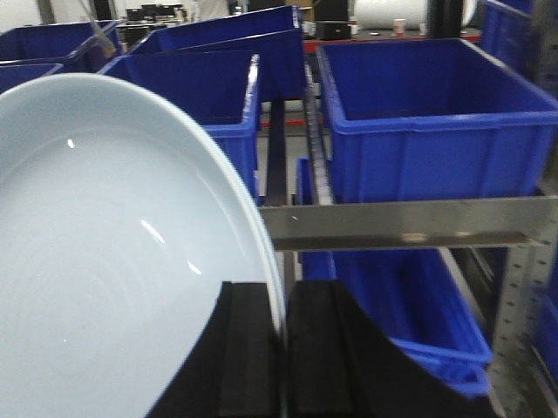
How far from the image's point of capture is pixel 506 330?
2.789 ft

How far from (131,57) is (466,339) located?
3.366 ft

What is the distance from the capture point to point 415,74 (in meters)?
1.10

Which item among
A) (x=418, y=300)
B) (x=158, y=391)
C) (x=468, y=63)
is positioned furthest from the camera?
(x=418, y=300)

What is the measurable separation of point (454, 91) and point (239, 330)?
105.9 cm

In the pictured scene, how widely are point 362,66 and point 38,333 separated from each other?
1081mm

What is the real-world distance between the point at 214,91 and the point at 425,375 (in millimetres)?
1128

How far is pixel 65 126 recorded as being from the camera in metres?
0.17

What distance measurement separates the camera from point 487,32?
1252 millimetres

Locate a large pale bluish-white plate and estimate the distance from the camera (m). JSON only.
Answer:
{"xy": [114, 262], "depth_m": 0.160}

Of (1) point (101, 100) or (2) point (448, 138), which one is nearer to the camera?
(1) point (101, 100)

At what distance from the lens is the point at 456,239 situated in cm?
78.2

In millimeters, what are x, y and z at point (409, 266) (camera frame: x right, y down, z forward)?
(375, 205, 1243)

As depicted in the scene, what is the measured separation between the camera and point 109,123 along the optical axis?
0.528ft

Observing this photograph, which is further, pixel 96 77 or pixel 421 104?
pixel 421 104

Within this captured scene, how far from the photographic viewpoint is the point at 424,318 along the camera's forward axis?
1074 mm

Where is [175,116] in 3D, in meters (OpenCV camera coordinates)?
(-0.033, -0.025, 0.139)

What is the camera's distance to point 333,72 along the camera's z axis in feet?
3.74
